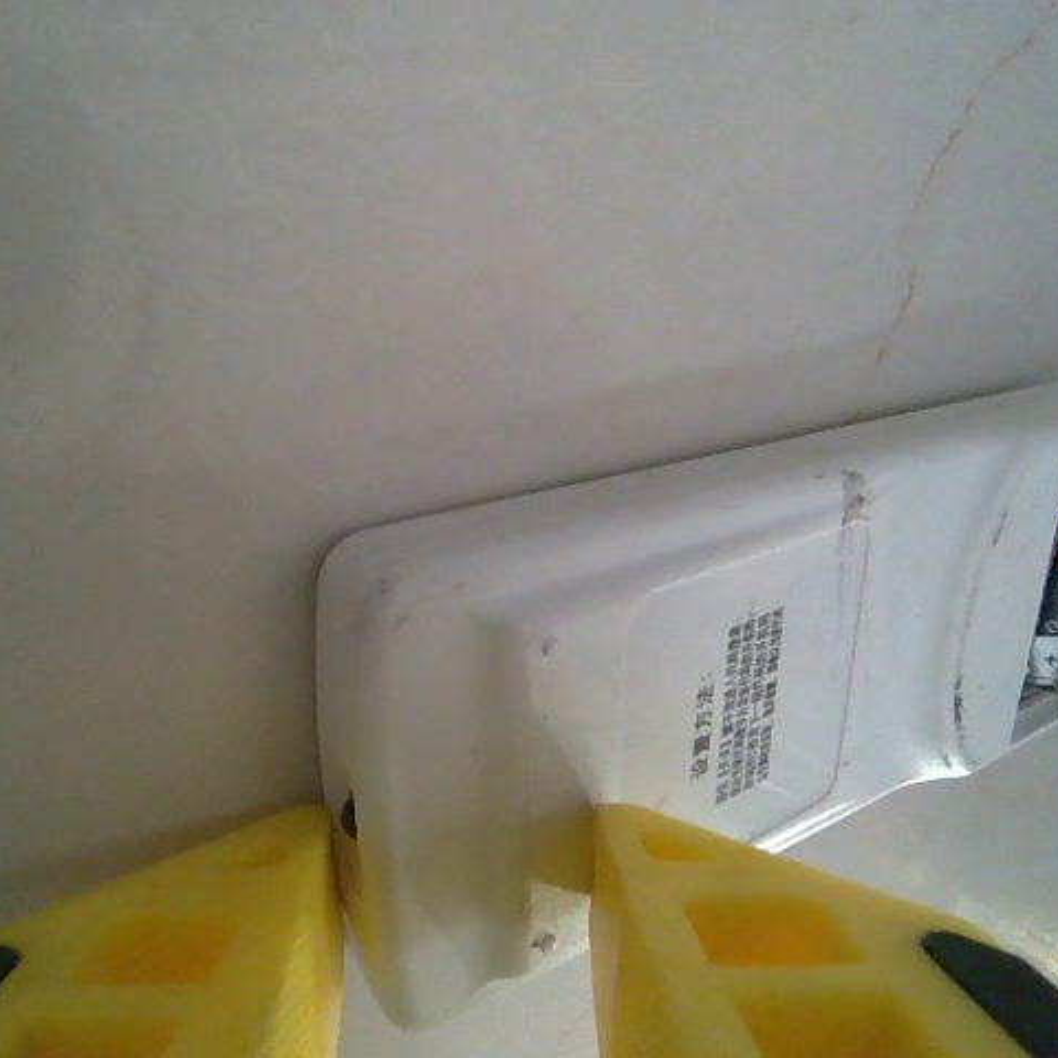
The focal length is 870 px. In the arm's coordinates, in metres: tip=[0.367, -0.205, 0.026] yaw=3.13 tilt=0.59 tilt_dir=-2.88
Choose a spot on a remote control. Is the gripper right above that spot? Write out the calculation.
Remote control: pixel (629, 662)
Where the gripper would land: (467, 850)
Gap right in the image ≈ 0.013 m
Gap up in the image ≈ 0.022 m
Image right, in the arm's axes = (cos(yaw), sin(yaw)) = (cos(3.13), sin(3.13)) = (-1.000, 0.012)
Image up, in the arm's axes = (-sin(yaw), cos(yaw)) = (-0.012, -1.000)
Move = gap right × image right + gap up × image up = 0.013 × (-1.000, 0.012) + 0.022 × (-0.012, -1.000) = (-0.013, -0.022) m
Target = tip + move = (0.367, -0.205) + (-0.013, -0.022) = (0.354, -0.227) m
Length of the move = √((-0.013)² + (-0.022)²) = 0.026 m
Lined up (within 0.02 m)? 0.026 ≥ 0.02, so no
